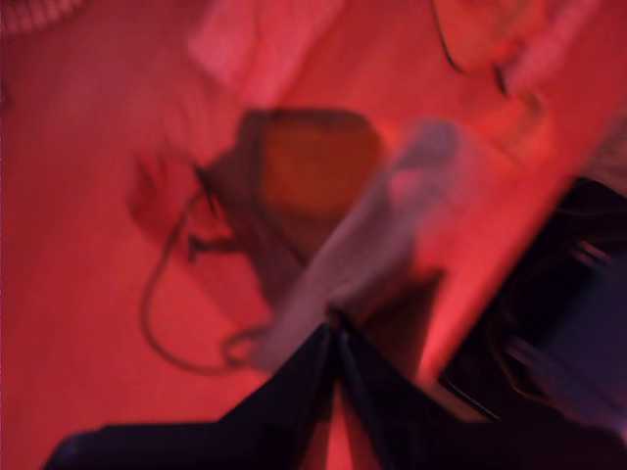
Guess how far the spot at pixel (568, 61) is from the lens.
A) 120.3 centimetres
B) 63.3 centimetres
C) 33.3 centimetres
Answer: C)
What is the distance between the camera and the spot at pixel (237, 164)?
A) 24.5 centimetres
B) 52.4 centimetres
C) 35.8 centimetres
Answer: C)
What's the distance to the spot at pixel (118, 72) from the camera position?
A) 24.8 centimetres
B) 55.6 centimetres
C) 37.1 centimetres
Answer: C)
